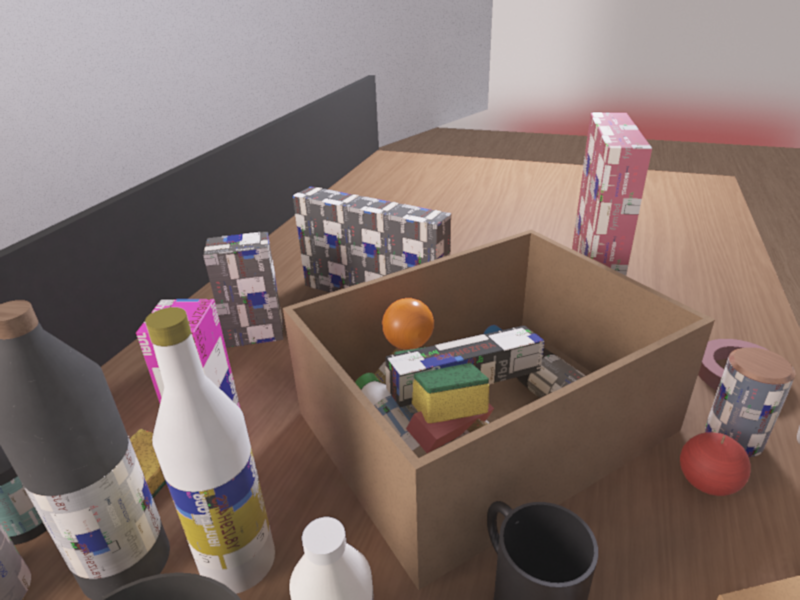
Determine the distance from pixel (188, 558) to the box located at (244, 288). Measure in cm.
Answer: About 39.7 cm.
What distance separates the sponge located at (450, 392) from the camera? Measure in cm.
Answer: About 56.3 cm.
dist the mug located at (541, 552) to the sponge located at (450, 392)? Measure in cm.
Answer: About 17.4 cm.
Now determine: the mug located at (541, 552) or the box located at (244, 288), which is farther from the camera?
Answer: The box.
